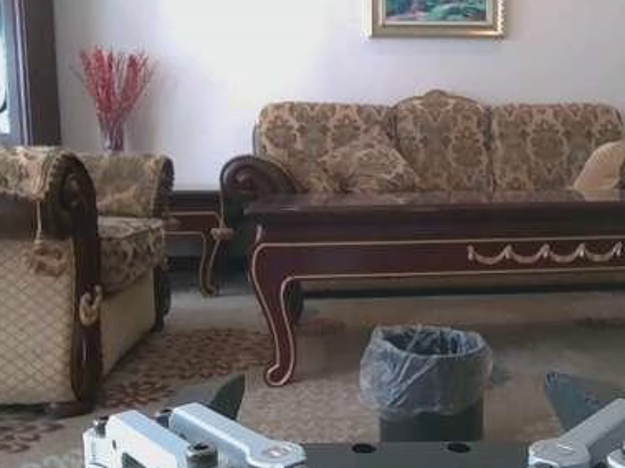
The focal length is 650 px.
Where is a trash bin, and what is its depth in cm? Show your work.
Position in the image: (424, 376)
Endpoints: (361, 383), (485, 383)
Size in the image = 485 - 361 = 124 px
Real size ≈ 24.4 cm
Distance from the camera = focal length * real size / size in the image = 650 * 24.4 / 124 = 127.9 cm
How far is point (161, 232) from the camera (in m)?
2.178
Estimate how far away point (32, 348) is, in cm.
156.3
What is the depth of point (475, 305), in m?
2.859
